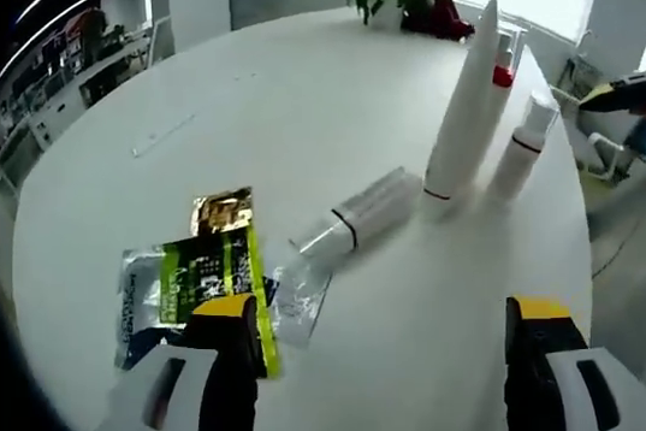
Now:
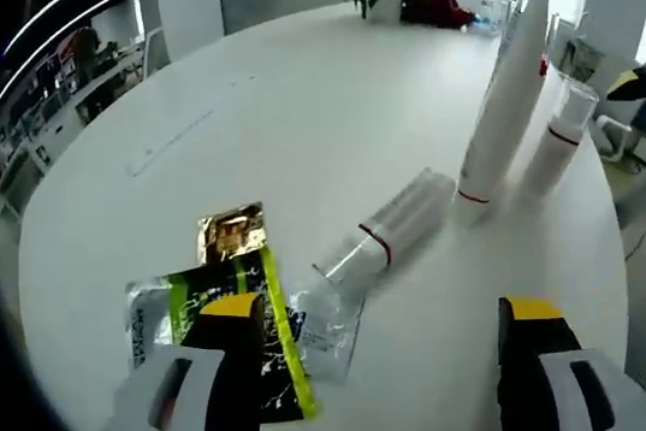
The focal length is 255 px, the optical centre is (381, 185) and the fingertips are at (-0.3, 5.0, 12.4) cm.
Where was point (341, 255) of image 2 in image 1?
[314, 234]
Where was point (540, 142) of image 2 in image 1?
[505, 149]
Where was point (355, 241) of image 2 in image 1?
[327, 224]
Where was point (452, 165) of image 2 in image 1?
[423, 165]
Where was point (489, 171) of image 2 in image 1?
[451, 171]
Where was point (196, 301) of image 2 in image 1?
[185, 268]
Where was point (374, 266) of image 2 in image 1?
[342, 247]
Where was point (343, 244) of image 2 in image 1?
[316, 225]
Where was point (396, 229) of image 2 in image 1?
[363, 216]
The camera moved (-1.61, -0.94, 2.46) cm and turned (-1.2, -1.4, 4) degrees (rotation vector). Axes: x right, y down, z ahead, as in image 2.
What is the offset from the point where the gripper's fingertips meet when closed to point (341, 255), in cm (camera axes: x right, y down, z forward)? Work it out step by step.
Same point in image 1: (314, 234)
Lens distortion: too large to triangulate
Estimated depth ≈ 15.0 cm
Right of the camera ≈ -2.5 cm
Down from the camera ≈ 4.3 cm
Offset = (right, down, depth) - fingertips = (-2.5, 4.3, 15.0) - (-0.3, 5.0, 12.4) = (-2.2, -0.7, 2.6) cm
If I closed now, would that point be between the fingertips? no
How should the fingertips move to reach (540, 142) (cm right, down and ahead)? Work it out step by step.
Same point in image 1: (505, 149)
Lens distortion: too large to triangulate
Estimated depth ≈ 17.3 cm
Right of the camera ≈ 12.7 cm
Down from the camera ≈ -3.4 cm
Offset = (right, down, depth) - fingertips = (12.7, -3.4, 17.3) - (-0.3, 5.0, 12.4) = (13.0, -8.4, 4.9) cm
If I closed now, would that point be between the fingertips? no
